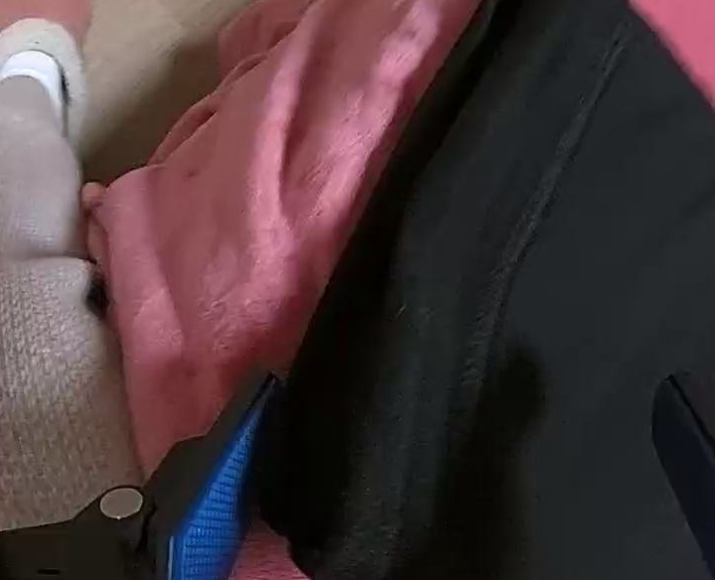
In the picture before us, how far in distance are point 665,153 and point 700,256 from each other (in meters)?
0.040

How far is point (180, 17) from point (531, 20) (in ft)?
1.751

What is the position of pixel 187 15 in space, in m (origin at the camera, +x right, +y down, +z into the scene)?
(-0.191, -0.282, 0.588)

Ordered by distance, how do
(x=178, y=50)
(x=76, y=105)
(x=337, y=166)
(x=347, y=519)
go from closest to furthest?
(x=347, y=519), (x=337, y=166), (x=76, y=105), (x=178, y=50)

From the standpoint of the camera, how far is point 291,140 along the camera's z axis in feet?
0.546

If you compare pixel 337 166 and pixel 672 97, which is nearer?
pixel 337 166

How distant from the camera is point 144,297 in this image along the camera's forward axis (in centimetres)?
16.1

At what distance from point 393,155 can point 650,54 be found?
0.103 metres

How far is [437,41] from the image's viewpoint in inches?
6.80

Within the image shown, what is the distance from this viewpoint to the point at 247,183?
0.160m

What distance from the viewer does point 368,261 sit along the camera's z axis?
13.3cm

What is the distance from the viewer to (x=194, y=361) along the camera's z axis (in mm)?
144

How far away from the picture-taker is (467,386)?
0.434 feet

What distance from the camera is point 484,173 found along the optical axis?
139 millimetres

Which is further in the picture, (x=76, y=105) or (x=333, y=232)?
(x=76, y=105)

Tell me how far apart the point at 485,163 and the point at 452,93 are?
0.072ft

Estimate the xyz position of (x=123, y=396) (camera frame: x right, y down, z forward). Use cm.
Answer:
(-6.1, 2.9, 15.0)

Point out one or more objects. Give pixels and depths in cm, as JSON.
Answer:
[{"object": "pants", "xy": [584, 265], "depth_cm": 15.8}]
